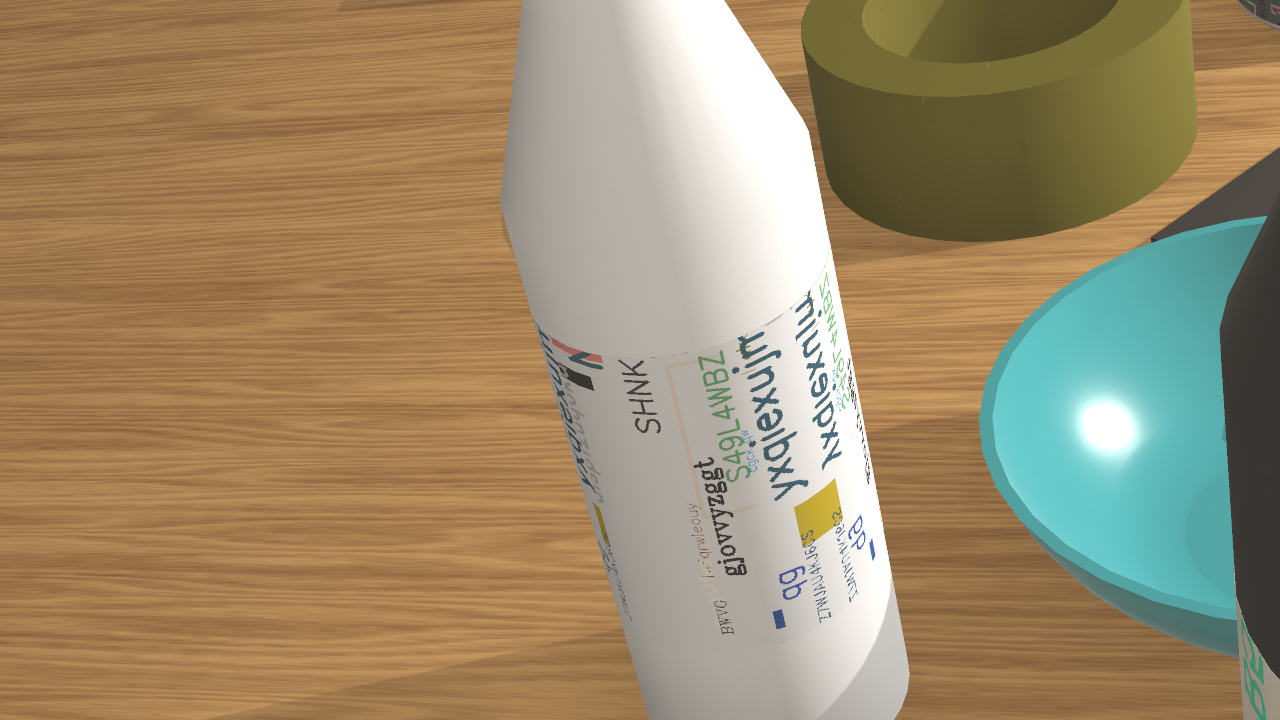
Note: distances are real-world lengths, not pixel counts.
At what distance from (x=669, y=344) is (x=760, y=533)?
49 millimetres

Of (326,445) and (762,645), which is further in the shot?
(326,445)

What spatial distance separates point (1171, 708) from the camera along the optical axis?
0.449 m

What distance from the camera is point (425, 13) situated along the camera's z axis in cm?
81.3

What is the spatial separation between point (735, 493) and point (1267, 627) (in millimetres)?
172

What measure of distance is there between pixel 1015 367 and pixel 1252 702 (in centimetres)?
23.2

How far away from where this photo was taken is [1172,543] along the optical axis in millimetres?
483

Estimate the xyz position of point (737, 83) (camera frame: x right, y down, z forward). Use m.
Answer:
(0.017, -0.049, 0.378)

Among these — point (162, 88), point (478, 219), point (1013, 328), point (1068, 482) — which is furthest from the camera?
point (162, 88)

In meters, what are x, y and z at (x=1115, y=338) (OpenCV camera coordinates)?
(0.115, -0.005, 0.510)

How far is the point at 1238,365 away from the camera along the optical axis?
0.235m

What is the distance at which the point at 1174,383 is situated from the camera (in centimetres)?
51.2

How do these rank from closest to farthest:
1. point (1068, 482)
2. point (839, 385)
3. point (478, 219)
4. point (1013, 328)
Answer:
point (839, 385) < point (1068, 482) < point (1013, 328) < point (478, 219)

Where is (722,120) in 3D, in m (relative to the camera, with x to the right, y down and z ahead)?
(0.015, -0.042, 0.375)

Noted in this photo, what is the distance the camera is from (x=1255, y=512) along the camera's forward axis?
0.238 metres

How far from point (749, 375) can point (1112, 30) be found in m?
0.245

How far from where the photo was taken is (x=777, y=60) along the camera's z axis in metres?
0.722

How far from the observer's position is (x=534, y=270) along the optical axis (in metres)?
0.394

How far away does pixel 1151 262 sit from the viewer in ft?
1.678

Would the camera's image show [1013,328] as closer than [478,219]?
Yes

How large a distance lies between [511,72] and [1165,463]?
1.087ft

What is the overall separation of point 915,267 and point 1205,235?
0.108m

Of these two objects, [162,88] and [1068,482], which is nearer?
[1068,482]
